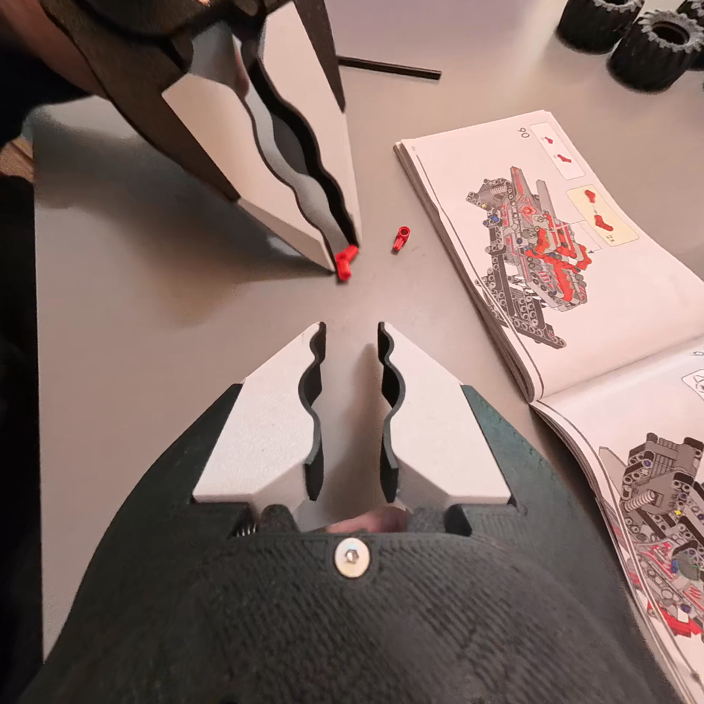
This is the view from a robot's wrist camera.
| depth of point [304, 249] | 16.1 cm |
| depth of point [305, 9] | 12.0 cm |
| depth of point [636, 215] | 20.3 cm |
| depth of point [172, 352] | 16.3 cm |
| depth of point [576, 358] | 16.0 cm |
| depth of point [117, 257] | 17.8 cm |
